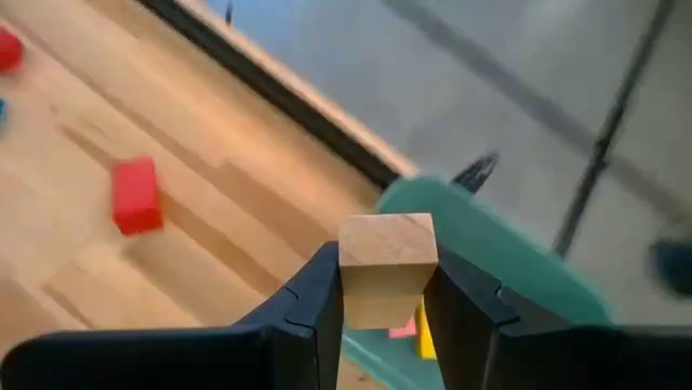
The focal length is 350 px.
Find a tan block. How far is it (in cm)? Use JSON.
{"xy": [387, 249], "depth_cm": 8.8}
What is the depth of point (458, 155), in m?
1.385
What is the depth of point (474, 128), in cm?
145.0
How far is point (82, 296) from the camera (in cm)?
25.3
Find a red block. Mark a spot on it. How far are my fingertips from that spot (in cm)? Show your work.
Where the fingertips would meet: at (387, 256), depth ≈ 10.9 cm
Red block: at (137, 217), depth ≈ 26.5 cm
Ahead = object depth - fingertip depth = 26.5 - 10.9 = 15.6 cm
Right of the fingertips ≈ -17.3 cm
Down from the fingertips ≈ -0.2 cm
Distance = √(ahead² + right² + down²) = √(15.6² + (-17.3)² + (-0.2)²) = 23.3 cm
